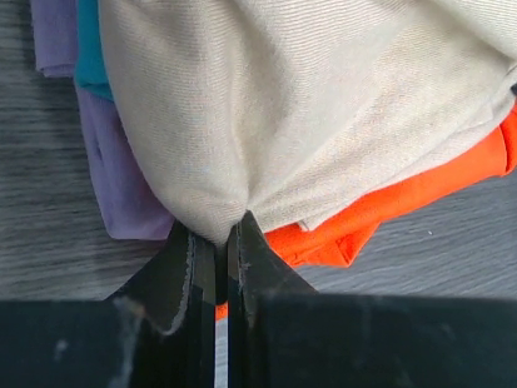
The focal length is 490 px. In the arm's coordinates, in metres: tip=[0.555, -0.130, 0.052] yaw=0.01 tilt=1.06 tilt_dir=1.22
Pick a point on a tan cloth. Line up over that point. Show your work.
Tan cloth: pixel (324, 24)
Spot straight below the gripper: (171, 214)
Gap right in the picture ≈ -0.002 m
Gap up in the picture ≈ 0.046 m
Picture right, in the arm's axes = (cos(yaw), sin(yaw)) = (cos(0.01), sin(0.01)) = (1.000, 0.010)
Picture up, in the arm's axes = (-sin(yaw), cos(yaw)) = (-0.010, 1.000)
Move = gap right × picture right + gap up × picture up = -0.002 × (1.000, 0.010) + 0.046 × (-0.010, 1.000) = (-0.002, 0.046) m
New position = tip + move = (0.555, -0.130) + (-0.002, 0.046) = (0.553, -0.084) m
Length of the move = √((-0.002)² + 0.046²) = 0.046 m
Already lined up (within 0.02 m)? 0.046 ≥ 0.02, so no
